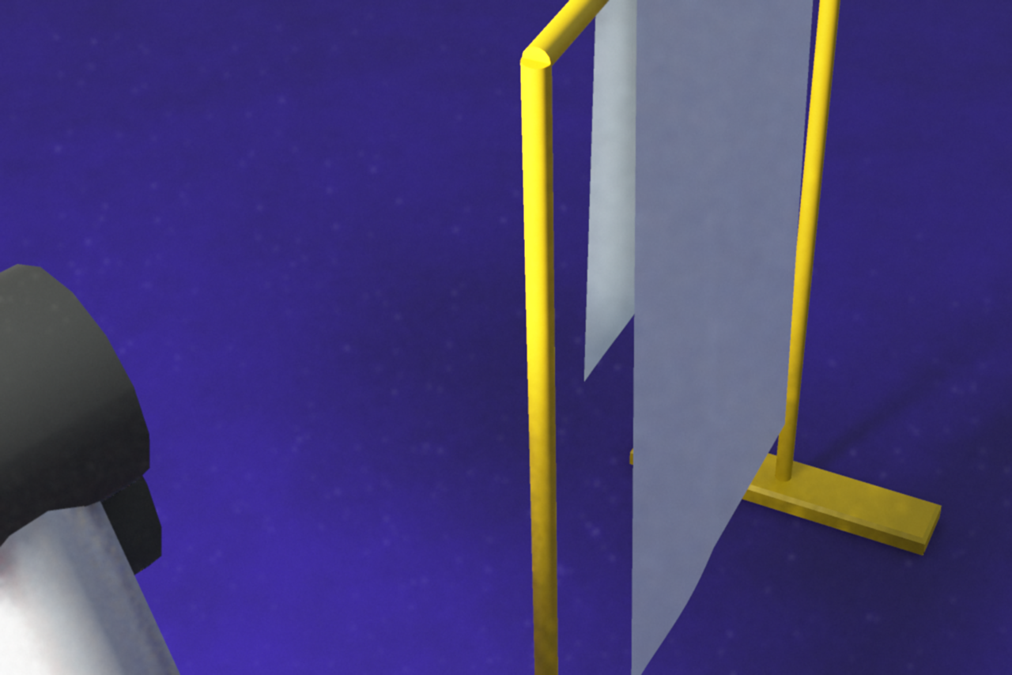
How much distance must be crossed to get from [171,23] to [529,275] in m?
0.87

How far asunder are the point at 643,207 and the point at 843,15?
0.79 meters

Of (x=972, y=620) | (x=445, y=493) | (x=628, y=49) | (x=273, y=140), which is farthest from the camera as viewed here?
(x=273, y=140)

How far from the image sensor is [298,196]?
119.1cm

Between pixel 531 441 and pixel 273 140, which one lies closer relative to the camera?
pixel 531 441

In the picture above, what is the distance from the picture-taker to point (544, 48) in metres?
0.51

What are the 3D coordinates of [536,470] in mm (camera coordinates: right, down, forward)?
(10, 43, 604)

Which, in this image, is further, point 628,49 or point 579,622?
point 579,622

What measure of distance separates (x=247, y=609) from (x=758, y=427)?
27.6cm

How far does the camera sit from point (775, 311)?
2.621 ft

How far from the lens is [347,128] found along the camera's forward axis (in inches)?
49.23

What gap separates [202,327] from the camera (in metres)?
1.09

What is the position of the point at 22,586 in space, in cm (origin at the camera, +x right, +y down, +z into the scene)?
(-12.1, 6.2, 46.7)

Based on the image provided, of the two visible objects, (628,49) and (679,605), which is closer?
(628,49)

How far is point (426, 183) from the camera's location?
1.20m

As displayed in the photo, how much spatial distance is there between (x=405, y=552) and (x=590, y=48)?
0.50 m

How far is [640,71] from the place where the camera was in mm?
569

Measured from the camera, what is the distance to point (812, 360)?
105.6cm

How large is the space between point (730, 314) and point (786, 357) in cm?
11.1

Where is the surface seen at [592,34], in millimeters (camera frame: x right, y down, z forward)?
(62, -218, 1336)

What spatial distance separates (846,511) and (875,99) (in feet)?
1.34

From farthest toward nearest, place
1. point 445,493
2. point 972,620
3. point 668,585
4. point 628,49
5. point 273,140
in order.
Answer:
point 273,140, point 445,493, point 972,620, point 668,585, point 628,49

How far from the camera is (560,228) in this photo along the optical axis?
1.16 meters
